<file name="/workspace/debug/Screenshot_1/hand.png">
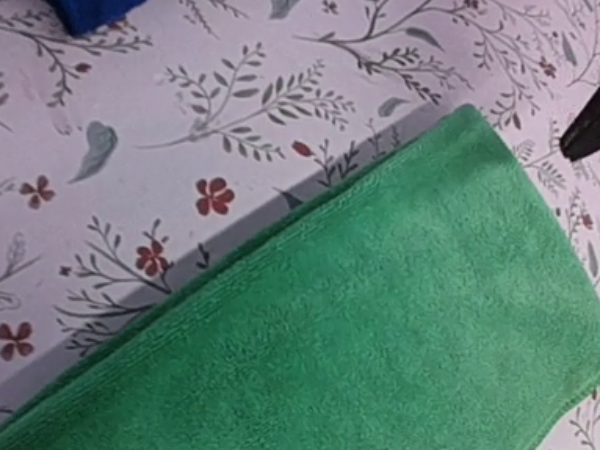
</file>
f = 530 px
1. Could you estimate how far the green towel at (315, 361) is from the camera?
189 mm
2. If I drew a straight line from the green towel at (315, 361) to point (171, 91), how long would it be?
123 mm
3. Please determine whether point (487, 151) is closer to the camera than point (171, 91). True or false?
False
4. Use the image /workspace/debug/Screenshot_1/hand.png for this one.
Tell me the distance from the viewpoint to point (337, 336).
196 mm
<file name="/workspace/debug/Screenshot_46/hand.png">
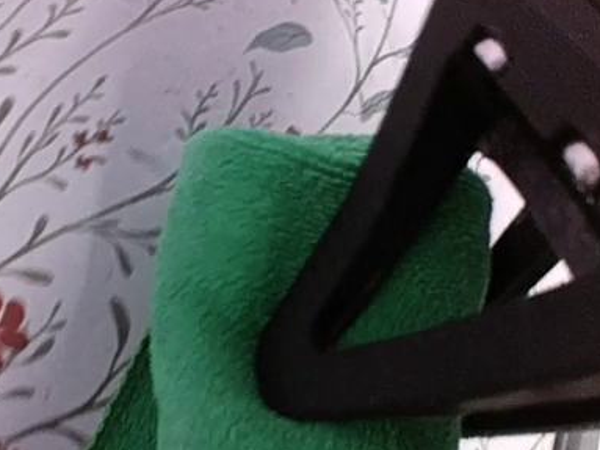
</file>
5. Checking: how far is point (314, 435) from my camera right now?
81 mm
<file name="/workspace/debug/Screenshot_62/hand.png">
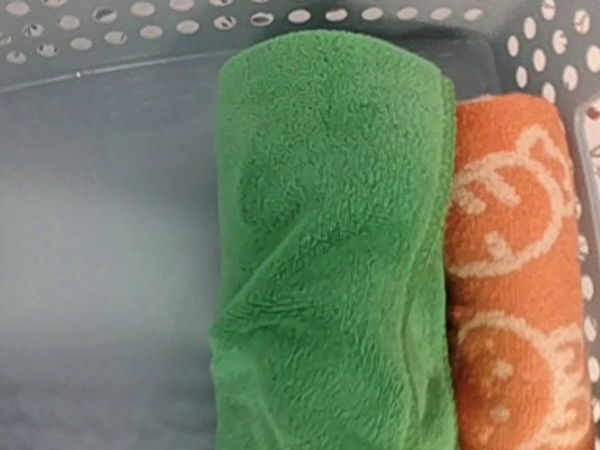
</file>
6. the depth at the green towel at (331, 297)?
132 mm
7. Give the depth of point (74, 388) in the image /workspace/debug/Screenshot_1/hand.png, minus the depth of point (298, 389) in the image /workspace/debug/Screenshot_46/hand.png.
72 mm
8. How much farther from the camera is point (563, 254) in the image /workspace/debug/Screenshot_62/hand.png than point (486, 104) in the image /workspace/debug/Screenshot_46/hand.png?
73 mm
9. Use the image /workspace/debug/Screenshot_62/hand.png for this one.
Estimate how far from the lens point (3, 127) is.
212 mm
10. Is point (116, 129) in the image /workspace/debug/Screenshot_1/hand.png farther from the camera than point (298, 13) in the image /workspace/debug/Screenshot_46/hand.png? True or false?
True
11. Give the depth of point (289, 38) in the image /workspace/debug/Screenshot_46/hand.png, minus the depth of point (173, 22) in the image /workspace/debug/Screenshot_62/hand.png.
-35 mm
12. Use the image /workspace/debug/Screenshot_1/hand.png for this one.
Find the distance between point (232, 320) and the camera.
182 mm
